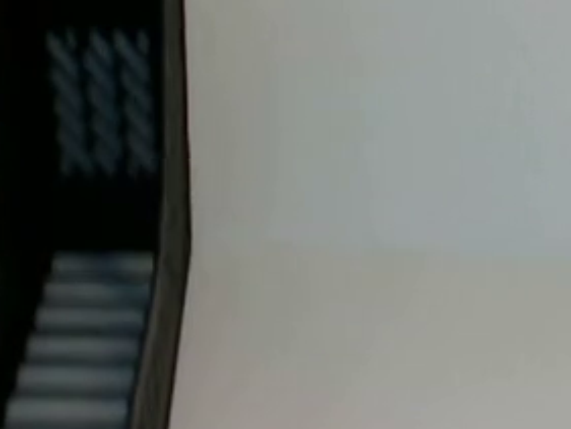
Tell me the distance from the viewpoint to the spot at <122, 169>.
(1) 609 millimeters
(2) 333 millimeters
(1) 609 millimeters

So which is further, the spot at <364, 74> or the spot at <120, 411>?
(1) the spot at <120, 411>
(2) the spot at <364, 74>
(2) the spot at <364, 74>

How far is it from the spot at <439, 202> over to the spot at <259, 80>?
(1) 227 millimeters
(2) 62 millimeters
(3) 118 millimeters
(3) 118 millimeters

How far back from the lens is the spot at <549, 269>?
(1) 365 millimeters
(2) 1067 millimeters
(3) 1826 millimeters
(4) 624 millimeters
(4) 624 millimeters

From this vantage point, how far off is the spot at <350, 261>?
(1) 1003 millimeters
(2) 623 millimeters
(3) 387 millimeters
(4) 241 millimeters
(2) 623 millimeters

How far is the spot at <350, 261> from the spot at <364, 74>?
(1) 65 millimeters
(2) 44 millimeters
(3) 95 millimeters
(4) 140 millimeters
(3) 95 millimeters

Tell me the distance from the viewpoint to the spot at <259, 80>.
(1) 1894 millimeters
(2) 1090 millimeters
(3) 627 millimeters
(3) 627 millimeters

